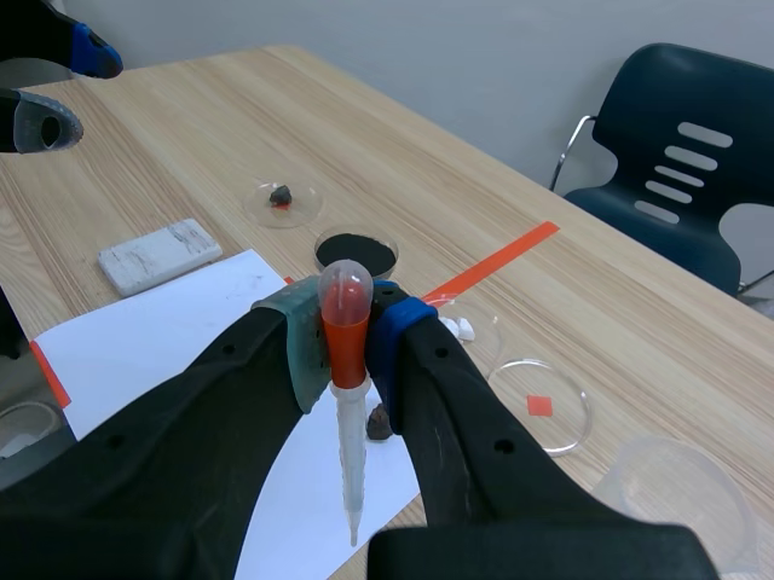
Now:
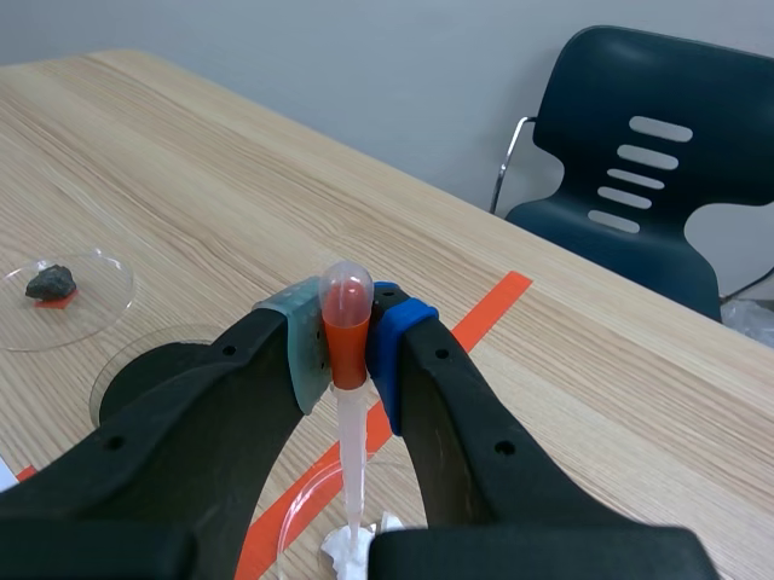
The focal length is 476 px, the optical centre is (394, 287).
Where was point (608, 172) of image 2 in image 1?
[656, 168]
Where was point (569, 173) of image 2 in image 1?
[621, 166]
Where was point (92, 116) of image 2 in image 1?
[276, 96]
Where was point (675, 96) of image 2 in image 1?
[719, 107]
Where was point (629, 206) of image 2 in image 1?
[672, 199]
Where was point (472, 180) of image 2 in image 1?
[538, 163]
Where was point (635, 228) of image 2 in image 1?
[675, 219]
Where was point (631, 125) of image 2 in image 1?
[680, 129]
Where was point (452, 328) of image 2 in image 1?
[504, 246]
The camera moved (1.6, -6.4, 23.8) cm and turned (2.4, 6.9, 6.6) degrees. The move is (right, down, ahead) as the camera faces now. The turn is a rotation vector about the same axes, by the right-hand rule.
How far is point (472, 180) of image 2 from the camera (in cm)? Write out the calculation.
In image 1: (538, 163)
Lens distortion: small
Corrected for the turn = (538, 163) rotated by (-2.4, -6.9, -6.6) degrees = (463, 175)
Disparity in x = 463 − 472 = -9 px, too small to triangulate
Estimated depth ≈ 108.2 cm
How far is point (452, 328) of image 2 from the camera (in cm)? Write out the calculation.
In image 1: (504, 246)
Lens distortion: small
Corrected for the turn = (504, 246) rotated by (-2.4, -6.9, -6.6) degrees = (441, 258)
Disparity in y = 258 − 328 = -70 px
Pixels from centre = 258 − 287 = -29 px
Depth = (focal length × move down − pixels from centre × move ahead) / disparity = (476 × (-6.4) − (-29) × 23.8) / (-70) = (-3046.4 − (-690.2)) / (-70) = -2356.2 / (-70) = 33.7 cm
